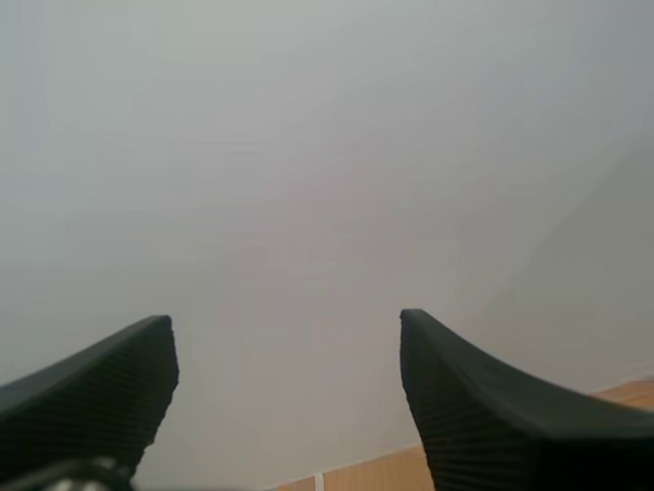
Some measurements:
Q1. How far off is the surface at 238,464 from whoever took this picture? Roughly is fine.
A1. Approximately 21 inches.

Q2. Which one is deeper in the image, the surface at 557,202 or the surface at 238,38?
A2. Looks like the surface at 557,202.

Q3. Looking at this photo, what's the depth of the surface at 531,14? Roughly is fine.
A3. 13 inches or so.

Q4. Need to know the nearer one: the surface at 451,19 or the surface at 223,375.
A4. The surface at 451,19, I think.

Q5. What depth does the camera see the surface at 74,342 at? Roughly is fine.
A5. It's 17 inches away.

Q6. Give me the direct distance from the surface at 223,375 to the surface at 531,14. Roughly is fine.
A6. About 19 inches, straight-line.

